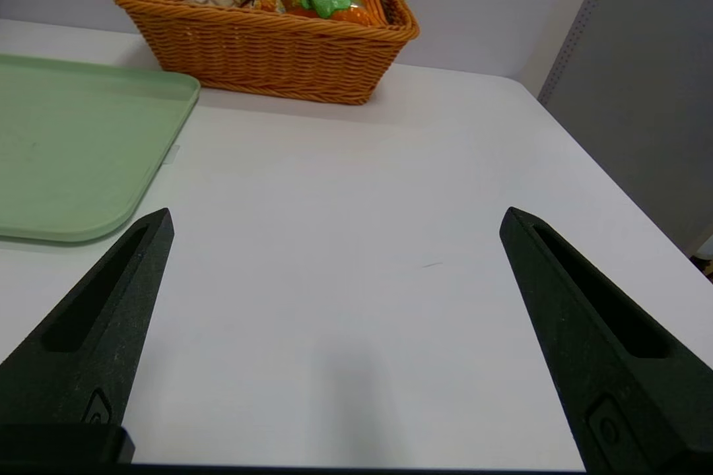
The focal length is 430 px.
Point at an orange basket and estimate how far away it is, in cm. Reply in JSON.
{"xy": [252, 51], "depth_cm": 41.7}
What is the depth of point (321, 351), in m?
0.22
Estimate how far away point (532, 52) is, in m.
0.58
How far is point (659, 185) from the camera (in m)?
0.72
